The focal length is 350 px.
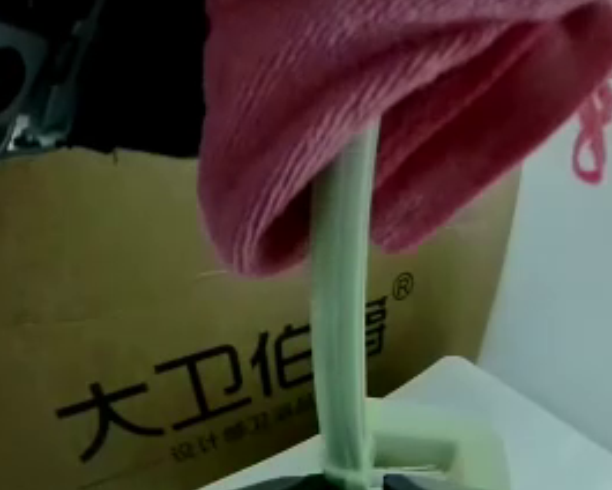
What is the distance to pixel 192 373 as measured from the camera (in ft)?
1.057

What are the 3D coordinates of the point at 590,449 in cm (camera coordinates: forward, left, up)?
(20.3, -23.8, -16.4)

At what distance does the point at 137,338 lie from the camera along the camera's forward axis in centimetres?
28.7

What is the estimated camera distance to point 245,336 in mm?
347

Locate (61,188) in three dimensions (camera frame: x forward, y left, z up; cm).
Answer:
(23.0, 17.4, 4.5)

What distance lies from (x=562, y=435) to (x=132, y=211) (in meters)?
0.401

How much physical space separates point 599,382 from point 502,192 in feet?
1.041

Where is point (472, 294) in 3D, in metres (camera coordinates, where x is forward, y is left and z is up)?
(0.524, -0.270, -0.075)

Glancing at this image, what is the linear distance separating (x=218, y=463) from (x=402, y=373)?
0.298m

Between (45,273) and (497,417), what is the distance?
394mm

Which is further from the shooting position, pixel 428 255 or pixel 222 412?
pixel 428 255

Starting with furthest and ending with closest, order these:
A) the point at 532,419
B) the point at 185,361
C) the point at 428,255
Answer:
the point at 428,255 → the point at 185,361 → the point at 532,419

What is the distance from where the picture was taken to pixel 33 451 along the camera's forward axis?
0.249m

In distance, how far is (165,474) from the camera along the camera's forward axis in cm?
32.5

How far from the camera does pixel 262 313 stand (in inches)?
13.77

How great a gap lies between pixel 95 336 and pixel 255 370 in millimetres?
167

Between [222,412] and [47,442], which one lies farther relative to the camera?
[222,412]

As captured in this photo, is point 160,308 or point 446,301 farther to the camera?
point 446,301

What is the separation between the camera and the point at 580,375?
238mm

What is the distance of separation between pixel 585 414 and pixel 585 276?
0.421 ft

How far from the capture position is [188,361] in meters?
0.318

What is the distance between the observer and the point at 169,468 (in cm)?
32.6

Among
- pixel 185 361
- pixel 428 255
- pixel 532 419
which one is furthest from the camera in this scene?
pixel 428 255
